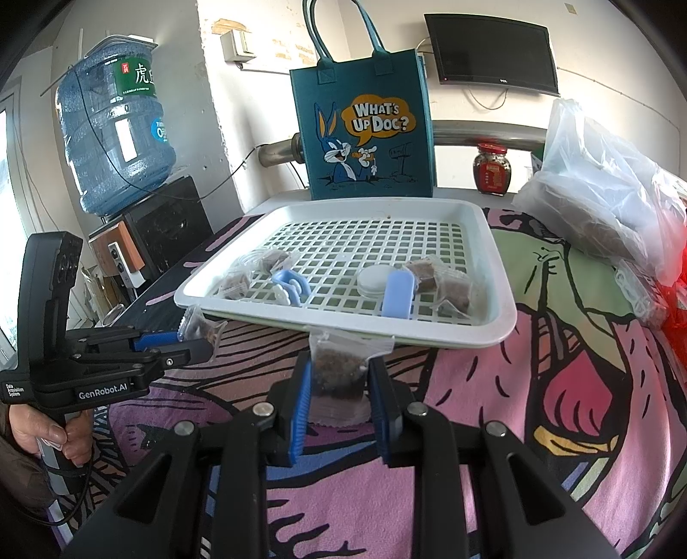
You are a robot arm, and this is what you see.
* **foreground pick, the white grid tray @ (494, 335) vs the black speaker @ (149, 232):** white grid tray
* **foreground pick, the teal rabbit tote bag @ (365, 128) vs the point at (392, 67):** point at (392, 67)
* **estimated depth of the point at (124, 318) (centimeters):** 29
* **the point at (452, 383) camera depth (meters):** 0.16
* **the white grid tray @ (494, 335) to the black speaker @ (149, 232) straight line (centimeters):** 56
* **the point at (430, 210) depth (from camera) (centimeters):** 33
